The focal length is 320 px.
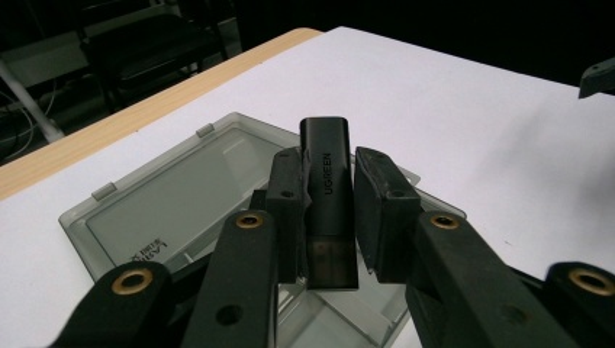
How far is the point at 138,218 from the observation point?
276 mm

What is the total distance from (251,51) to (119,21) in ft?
3.738

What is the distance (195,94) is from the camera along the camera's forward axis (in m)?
0.460

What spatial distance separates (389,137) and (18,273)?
0.353m

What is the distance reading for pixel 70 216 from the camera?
0.275 metres

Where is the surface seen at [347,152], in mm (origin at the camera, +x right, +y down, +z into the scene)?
(14, -8, 111)

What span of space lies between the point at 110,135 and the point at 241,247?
1.359 feet

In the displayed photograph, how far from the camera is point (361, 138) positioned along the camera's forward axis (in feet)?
1.125

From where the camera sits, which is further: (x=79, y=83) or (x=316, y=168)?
(x=79, y=83)

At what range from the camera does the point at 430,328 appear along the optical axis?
2.63 inches

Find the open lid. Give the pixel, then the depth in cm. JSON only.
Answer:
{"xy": [167, 202], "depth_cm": 28.9}

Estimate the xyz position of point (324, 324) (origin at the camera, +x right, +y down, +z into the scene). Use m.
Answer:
(0.011, 0.100, 0.209)

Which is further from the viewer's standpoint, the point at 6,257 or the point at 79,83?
the point at 79,83

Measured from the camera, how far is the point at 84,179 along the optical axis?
32.0 cm

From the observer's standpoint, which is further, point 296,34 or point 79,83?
point 79,83

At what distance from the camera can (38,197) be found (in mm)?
305

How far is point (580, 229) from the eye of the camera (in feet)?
0.823

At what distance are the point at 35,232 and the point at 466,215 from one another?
373 mm
